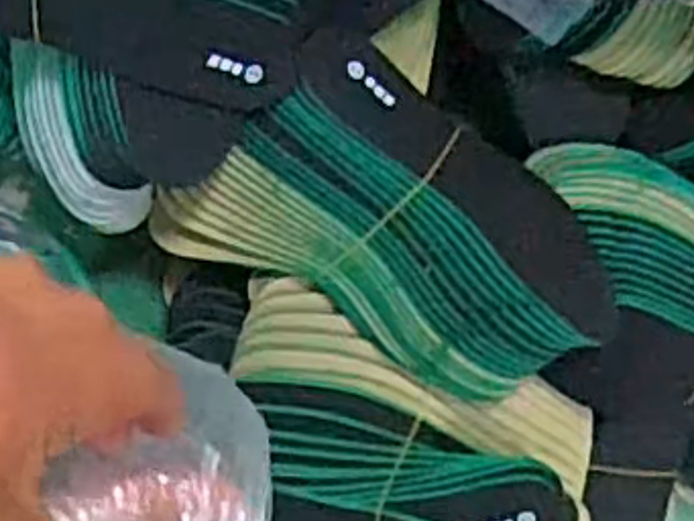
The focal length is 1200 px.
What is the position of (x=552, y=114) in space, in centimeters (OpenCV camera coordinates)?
(14.2, -10.1, 82.6)

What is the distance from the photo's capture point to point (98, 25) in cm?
67.0

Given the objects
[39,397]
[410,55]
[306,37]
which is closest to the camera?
[39,397]

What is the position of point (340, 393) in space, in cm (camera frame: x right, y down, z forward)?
(-0.4, 8.5, 76.8)

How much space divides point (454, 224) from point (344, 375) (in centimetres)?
12.6

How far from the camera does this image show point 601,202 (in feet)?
2.62

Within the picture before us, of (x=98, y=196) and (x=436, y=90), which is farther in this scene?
(x=436, y=90)

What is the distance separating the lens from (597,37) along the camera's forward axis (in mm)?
792

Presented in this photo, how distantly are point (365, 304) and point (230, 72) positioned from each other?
16.8cm

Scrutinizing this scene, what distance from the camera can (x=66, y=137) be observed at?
71.0 centimetres

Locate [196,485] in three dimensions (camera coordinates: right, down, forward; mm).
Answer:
(-35, 52, 280)

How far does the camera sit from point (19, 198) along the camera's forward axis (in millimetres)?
845

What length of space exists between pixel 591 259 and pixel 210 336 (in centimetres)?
26.6

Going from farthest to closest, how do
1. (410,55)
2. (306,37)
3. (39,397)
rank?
(410,55), (306,37), (39,397)

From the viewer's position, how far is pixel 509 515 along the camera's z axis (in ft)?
2.55

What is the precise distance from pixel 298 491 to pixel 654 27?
376 millimetres

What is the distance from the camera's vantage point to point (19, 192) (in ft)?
2.77

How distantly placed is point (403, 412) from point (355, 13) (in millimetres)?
257

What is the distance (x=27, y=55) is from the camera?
2.300 ft

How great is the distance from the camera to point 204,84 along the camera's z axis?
69.3 centimetres

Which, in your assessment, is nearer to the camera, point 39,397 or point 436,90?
point 39,397

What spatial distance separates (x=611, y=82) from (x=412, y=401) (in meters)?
0.26
